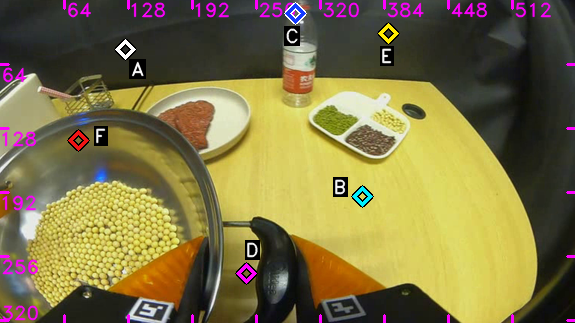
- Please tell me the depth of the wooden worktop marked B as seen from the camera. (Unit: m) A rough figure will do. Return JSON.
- {"value_m": 0.32}
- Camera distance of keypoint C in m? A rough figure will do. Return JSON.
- {"value_m": 0.34}
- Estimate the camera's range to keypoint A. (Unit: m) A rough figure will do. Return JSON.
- {"value_m": 0.43}
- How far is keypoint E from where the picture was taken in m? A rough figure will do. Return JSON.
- {"value_m": 0.45}
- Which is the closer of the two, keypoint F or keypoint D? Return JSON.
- {"value": "keypoint F"}
